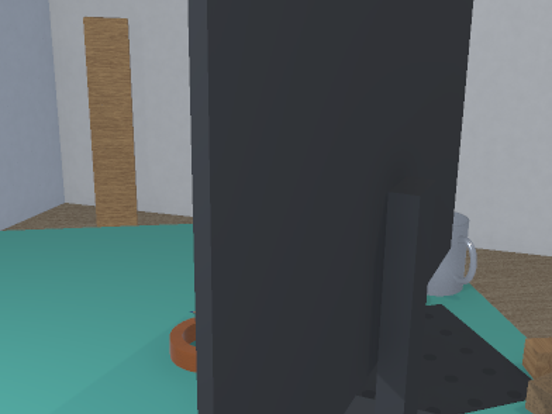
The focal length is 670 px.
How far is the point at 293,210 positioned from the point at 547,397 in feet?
1.559

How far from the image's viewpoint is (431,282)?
991 mm

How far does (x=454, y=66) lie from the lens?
67.7cm

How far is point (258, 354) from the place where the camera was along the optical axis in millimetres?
332

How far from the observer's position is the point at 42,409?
0.732 m

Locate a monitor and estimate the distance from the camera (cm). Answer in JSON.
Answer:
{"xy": [321, 204], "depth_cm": 38.3}

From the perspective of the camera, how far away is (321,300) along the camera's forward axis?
40.5 cm

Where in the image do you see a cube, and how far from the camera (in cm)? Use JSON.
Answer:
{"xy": [542, 356], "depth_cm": 75.7}

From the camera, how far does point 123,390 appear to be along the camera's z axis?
76.2 cm

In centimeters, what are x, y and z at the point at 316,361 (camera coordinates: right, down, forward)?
(2.5, 9.4, 41.1)

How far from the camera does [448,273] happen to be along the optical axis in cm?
98.6

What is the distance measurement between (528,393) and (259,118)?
0.547 meters

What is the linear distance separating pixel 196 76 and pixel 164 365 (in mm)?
610

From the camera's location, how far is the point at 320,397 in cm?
42.8

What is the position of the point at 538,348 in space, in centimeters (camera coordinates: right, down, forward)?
(31.1, 16.8, 76.5)
